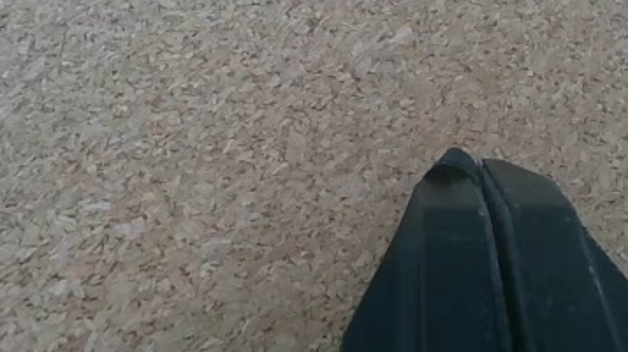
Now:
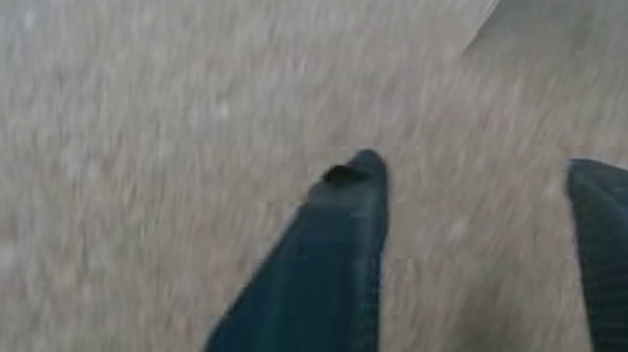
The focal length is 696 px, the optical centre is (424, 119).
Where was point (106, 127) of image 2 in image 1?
out of view
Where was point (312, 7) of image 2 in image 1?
out of view
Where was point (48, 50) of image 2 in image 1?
out of view
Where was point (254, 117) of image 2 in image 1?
out of view
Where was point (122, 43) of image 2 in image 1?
out of view
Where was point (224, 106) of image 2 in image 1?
out of view
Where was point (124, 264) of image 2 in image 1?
[24, 115]
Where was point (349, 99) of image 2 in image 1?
out of view
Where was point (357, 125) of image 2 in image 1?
out of view
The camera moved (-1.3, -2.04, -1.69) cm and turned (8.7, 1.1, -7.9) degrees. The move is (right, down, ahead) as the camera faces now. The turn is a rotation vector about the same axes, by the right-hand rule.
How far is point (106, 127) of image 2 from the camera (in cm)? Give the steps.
Same point in image 1: out of view, so can't triangulate
Depth by eye ≈ 15.6 cm
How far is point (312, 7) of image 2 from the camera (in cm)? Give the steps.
Same point in image 1: out of view, so can't triangulate
Depth by eye ≈ 20.6 cm
